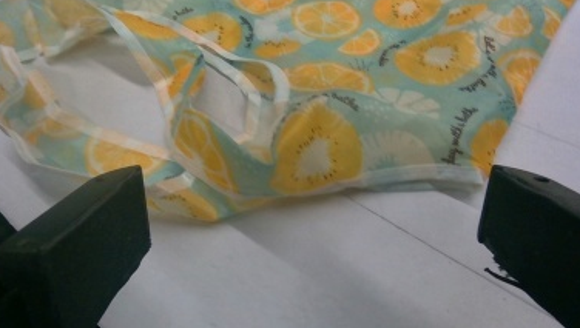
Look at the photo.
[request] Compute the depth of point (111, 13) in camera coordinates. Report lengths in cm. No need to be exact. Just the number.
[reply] 21
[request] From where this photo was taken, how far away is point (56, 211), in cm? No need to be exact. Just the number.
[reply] 6
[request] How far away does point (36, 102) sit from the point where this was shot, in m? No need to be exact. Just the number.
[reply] 0.19
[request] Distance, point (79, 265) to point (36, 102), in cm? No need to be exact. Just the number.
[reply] 18
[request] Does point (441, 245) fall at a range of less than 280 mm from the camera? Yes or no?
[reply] yes
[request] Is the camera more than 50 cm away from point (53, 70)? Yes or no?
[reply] no
